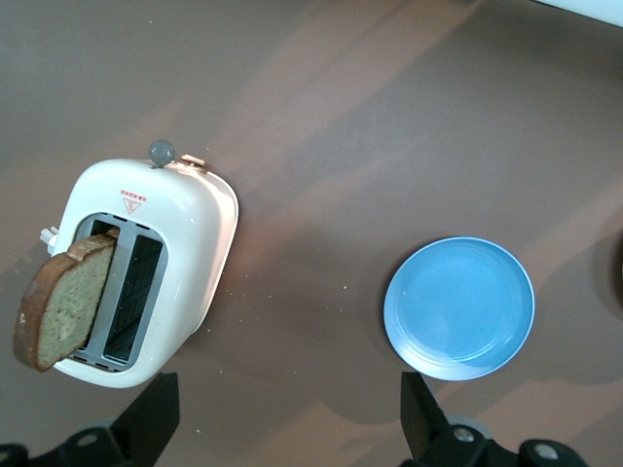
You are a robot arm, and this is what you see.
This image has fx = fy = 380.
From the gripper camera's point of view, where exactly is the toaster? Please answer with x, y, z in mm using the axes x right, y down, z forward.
(-118, -3, 345)
